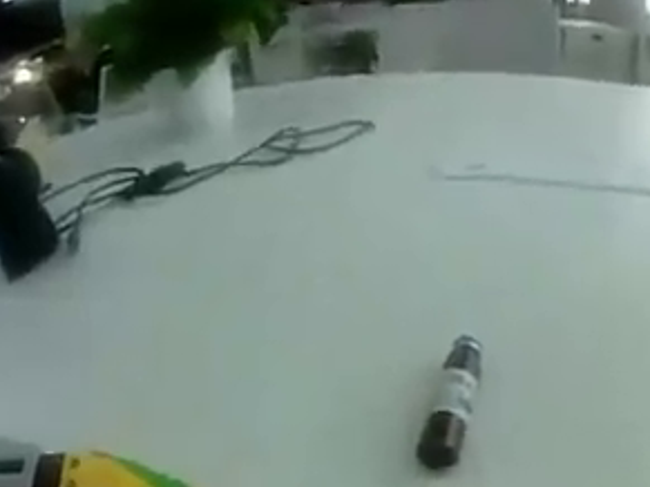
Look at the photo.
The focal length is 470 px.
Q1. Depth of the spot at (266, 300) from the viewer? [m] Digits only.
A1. 0.303

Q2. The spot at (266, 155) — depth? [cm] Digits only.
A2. 58.3

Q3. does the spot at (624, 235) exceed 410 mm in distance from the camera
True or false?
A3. false

